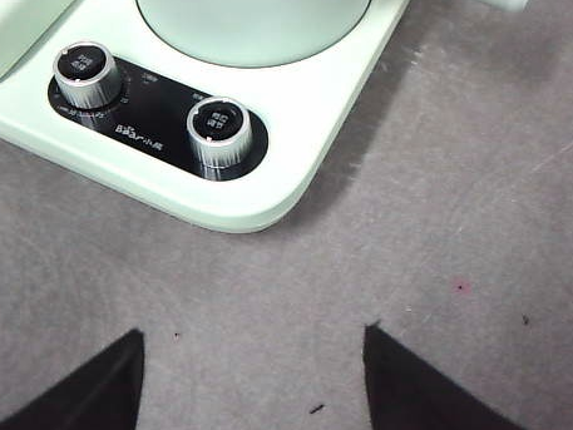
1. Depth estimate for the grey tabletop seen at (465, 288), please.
roughly 12.9 inches
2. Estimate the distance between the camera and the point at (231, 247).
roughly 13.3 inches
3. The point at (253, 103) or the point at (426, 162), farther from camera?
the point at (426, 162)
